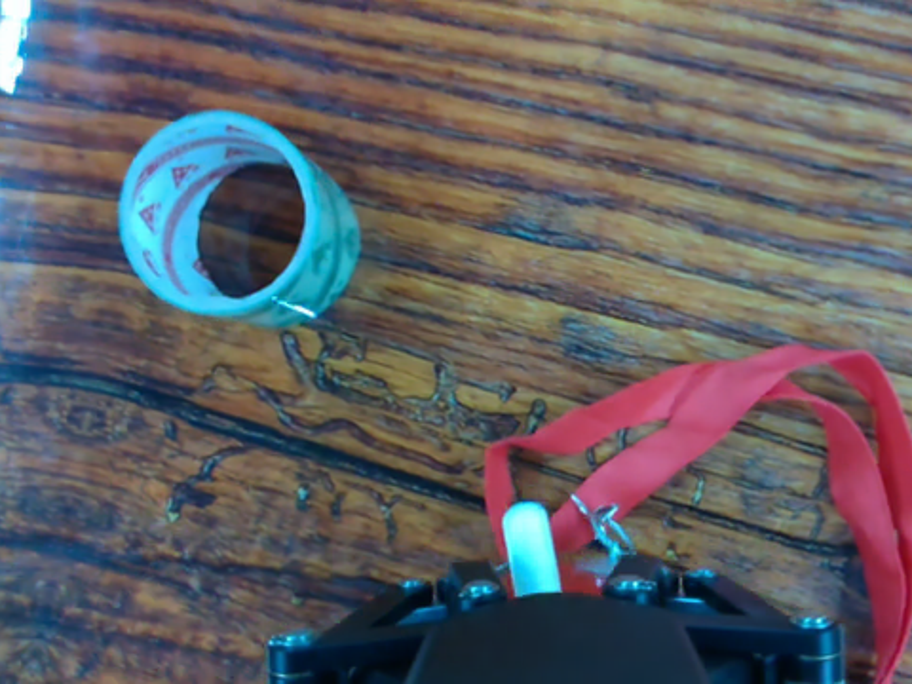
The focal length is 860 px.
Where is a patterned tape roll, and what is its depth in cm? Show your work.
Pixel: (217, 141)
Opposite edges: (169, 301), (301, 154)
Size in pixels = √((301 − 169)² + (301 − 154)²) = 198 px
Actual size ≈ 8.4 cm
Depth = focal length × actual size ÷ size in pixels = 860 × 8.4 ÷ 198 = 36.5 cm
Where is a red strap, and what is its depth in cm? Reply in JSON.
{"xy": [702, 396], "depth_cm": 40.1}
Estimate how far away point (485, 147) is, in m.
0.427
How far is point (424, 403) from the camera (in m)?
0.421
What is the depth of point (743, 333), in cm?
41.5
